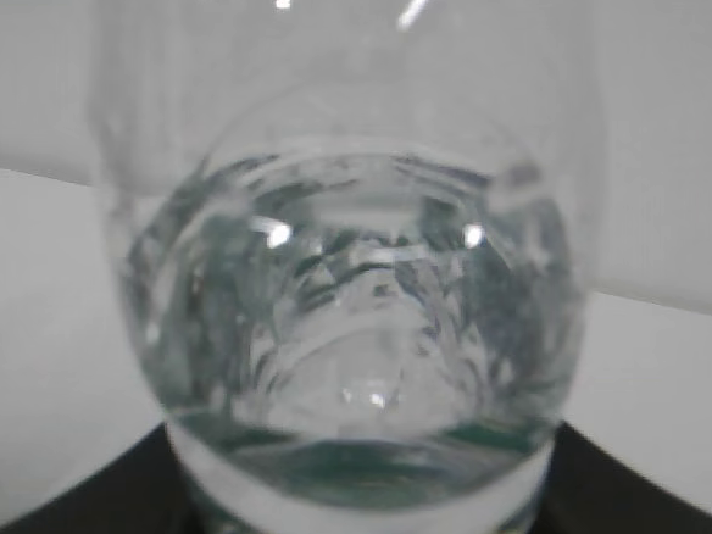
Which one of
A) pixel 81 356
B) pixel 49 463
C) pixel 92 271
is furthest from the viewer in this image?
pixel 92 271

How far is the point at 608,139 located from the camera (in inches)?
16.73

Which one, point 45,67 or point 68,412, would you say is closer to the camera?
point 68,412

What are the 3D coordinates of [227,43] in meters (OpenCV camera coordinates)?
(-0.080, -0.139, 0.366)

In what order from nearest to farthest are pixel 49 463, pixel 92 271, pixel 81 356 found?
1. pixel 49 463
2. pixel 81 356
3. pixel 92 271

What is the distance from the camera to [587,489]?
0.230ft

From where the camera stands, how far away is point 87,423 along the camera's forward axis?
1.119 ft

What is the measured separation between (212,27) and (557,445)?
1.139 ft

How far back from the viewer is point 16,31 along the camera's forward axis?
537 mm

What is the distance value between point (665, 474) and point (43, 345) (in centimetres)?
38.0

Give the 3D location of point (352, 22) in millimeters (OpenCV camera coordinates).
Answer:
(-2, -146, 352)

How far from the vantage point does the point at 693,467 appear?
33.1cm

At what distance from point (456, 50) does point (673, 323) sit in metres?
0.262

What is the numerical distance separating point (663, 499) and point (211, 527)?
0.054 metres

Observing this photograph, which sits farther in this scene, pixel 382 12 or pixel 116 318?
pixel 116 318

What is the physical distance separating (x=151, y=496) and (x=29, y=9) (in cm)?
58.3

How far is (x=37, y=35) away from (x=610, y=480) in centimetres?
60.7

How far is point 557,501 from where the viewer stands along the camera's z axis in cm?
6.8

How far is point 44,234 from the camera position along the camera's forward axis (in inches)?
20.86

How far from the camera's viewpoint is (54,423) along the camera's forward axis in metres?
0.340

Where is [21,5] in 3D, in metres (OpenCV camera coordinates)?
(-0.295, -0.231, 0.523)

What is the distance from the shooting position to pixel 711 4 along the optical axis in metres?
0.360

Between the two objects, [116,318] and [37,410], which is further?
[116,318]
